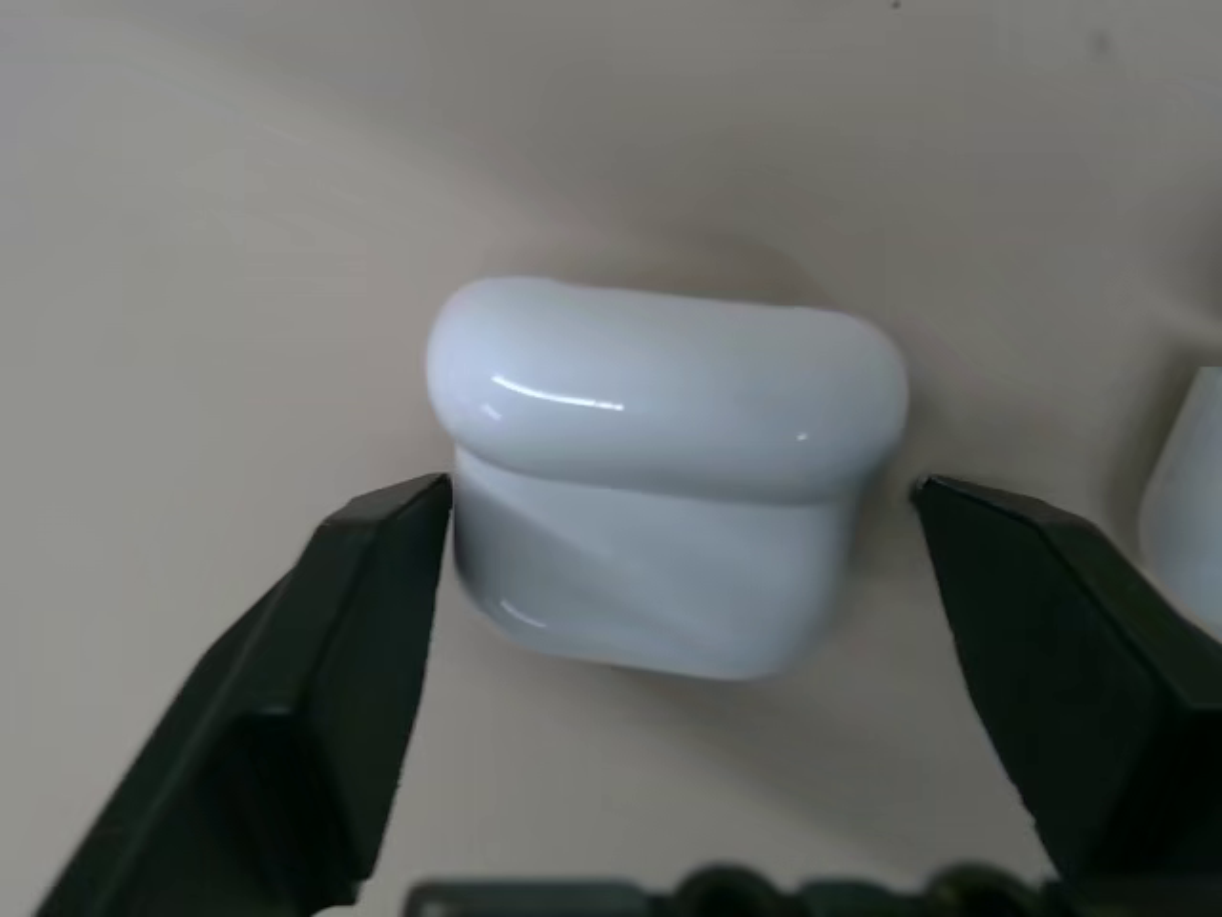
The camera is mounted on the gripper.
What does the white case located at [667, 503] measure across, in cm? About 4.8 centimetres.
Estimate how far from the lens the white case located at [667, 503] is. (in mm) About 87 millimetres.
